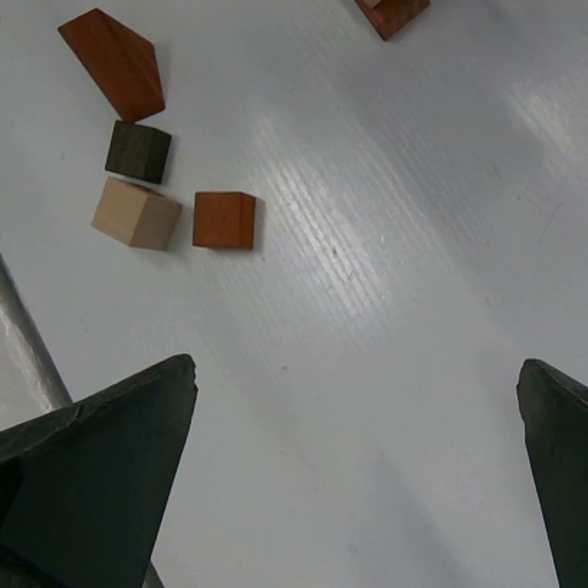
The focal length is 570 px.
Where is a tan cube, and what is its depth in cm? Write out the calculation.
Location: (135, 216)
Endpoints: (125, 242), (146, 189)
Span in the image = sqrt((146 - 125)**2 + (242 - 189)**2) = 57 px
Actual span ~ 3.1 cm
Distance = focal length * actual span / span in the image = 570 * 3.1 / 57 = 31.0 cm
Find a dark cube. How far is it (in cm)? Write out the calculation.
Location: (138, 151)
Endpoints: (111, 145), (166, 158)
Span in the image = sqrt((166 - 111)**2 + (158 - 145)**2) = 57 px
Actual span ~ 3.2 cm
Distance = focal length * actual span / span in the image = 570 * 3.2 / 57 = 32.0 cm
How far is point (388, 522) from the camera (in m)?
0.28
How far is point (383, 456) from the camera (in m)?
0.28
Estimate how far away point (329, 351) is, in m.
0.29
